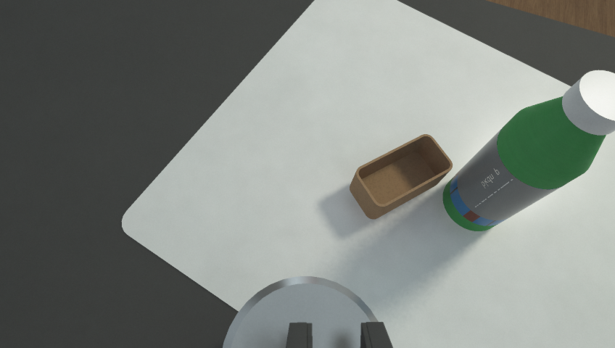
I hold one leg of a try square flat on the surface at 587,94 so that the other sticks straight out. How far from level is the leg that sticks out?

90°

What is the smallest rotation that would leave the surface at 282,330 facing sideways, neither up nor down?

90°

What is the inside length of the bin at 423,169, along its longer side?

69 millimeters

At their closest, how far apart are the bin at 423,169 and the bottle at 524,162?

6 millimeters

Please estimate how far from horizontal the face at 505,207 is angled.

90°

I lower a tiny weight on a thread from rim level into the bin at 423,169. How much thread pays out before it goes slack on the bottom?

27 millimeters

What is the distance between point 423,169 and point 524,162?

111 millimeters

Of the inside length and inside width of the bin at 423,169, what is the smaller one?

32 millimeters

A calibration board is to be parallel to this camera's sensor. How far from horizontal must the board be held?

25°

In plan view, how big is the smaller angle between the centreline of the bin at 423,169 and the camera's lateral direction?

30°

